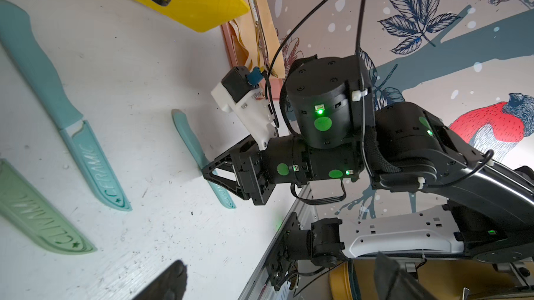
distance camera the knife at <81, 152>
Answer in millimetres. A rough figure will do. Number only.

170

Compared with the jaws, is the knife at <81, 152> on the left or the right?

left

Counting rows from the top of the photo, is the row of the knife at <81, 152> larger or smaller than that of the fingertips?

smaller

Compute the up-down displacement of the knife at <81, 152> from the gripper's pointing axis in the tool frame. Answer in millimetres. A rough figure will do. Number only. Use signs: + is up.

12

